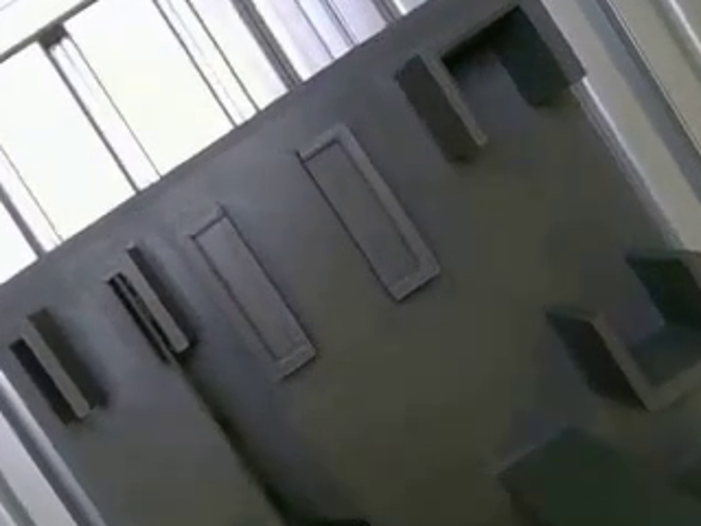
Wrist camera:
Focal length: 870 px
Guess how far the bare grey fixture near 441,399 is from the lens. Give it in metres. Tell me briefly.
Along the camera's viewing axis, the bare grey fixture near 441,399 is 0.290 m out.
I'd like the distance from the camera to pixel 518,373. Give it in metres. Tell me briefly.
From where the picture was taken, pixel 518,373 is about 0.293 m away.
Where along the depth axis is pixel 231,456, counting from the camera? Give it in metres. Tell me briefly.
Pixel 231,456 is at a depth of 0.282 m.
